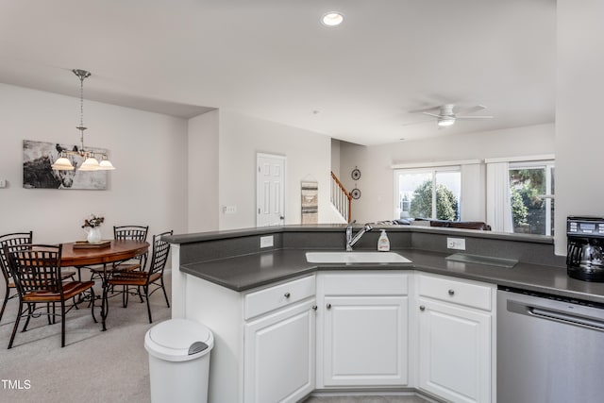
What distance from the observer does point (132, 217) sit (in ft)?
16.1

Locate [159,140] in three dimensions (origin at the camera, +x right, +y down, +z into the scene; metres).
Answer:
(-2.43, -1.04, 5.18)

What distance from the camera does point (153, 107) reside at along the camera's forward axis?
477cm

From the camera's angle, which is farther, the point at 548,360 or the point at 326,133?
the point at 326,133

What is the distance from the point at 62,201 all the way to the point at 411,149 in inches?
280

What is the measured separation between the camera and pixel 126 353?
262cm

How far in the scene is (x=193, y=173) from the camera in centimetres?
540

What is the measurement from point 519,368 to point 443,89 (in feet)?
11.2

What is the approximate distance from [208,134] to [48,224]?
2548 millimetres

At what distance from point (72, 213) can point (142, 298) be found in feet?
5.75

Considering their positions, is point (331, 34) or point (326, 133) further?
point (326, 133)

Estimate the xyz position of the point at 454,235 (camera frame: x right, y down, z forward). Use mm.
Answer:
(1206, 269, 2404)

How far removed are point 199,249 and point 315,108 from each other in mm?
3436

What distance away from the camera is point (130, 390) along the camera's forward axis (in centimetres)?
212

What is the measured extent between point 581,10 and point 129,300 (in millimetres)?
5094

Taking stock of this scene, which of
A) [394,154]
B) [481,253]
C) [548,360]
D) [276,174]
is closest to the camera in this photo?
[548,360]

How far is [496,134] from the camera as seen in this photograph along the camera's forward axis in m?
6.45

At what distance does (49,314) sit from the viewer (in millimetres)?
3061

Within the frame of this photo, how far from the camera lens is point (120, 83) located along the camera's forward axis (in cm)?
376

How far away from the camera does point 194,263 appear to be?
6.68 feet

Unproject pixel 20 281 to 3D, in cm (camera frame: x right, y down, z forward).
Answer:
(-255, 73, 275)

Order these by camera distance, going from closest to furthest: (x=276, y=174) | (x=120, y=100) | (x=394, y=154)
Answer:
(x=120, y=100) → (x=276, y=174) → (x=394, y=154)

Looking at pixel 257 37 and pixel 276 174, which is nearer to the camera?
pixel 257 37
